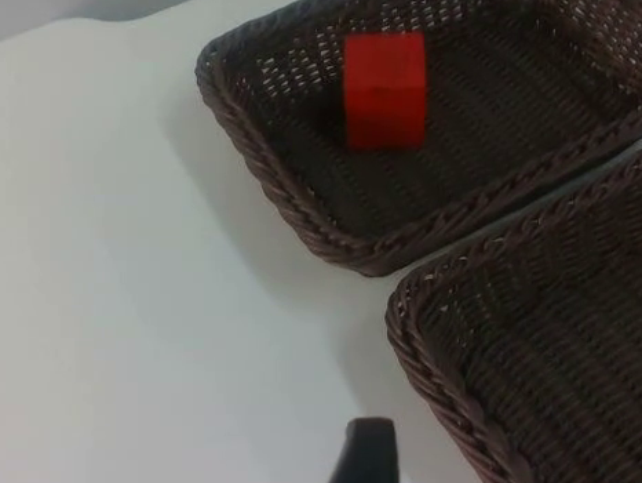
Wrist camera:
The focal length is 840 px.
- How much is the distance from the point at 243,348 to the point at 70,315, in cm?
- Around 10.4 cm.
- How much distance separates the camera from the point at 243,348, in cm?
- Depth: 48.2 cm.
- If you stretched a string from the point at 68,370 straight to the point at 396,69, how long would it be, in cm?
- Around 25.5 cm.
- What depth would a depth sensor at the camera report for the point at 70,315, in cm?
- Close to 49.8 cm.
- How far does the point at 529,174 lie from the point of view of this shot, in cm?
- 45.6 cm.
- Could you estimate how far the point at 396,69 is from the camera, in cm?
- I'd estimate 50.1 cm.
- Given 82 cm, is the point at 350,267 nearer the camera than that?
- Yes
- Distance of the point at 529,174 relative to the point at 301,188, in cm?
- Roughly 12.4 cm in a straight line.
